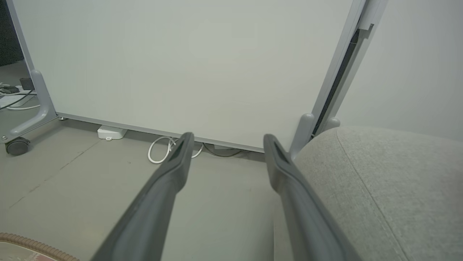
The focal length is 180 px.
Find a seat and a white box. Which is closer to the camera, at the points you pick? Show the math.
Seat: at (380, 181), depth ≈ 17.7 cm
White box: at (110, 132), depth ≈ 69.9 cm
Compare the depths: 17.7 < 69.9
Answer: seat
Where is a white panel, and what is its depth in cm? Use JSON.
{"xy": [181, 54], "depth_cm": 51.4}
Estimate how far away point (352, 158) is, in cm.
21.8
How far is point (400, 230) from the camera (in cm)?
13.3
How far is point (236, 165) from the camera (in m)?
0.669
